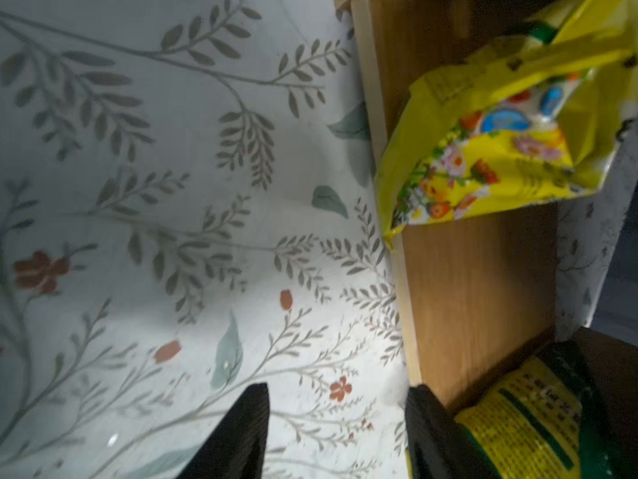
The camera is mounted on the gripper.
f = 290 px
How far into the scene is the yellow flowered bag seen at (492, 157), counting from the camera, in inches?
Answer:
3.7in
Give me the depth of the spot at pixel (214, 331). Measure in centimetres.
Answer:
12.8cm
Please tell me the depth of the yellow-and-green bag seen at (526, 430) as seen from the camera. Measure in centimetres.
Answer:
16.8cm
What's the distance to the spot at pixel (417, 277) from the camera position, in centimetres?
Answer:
14.9cm
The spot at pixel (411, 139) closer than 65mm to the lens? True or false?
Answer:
false
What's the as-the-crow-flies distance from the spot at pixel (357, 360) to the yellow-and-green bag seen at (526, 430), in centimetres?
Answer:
10.9cm
